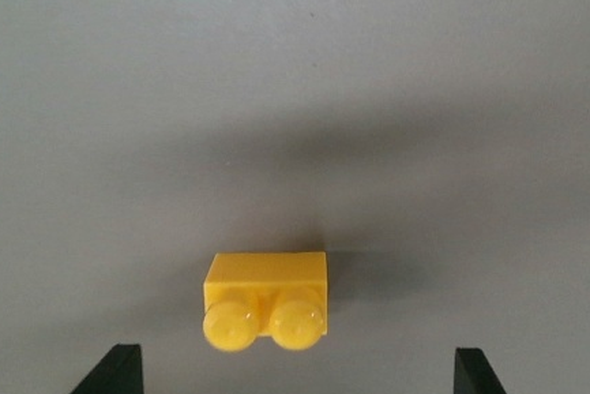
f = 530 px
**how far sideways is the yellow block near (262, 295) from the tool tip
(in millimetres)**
26 millimetres to the left

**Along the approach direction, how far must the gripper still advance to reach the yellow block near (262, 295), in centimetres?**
10.2 centimetres

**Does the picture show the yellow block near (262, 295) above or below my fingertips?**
above

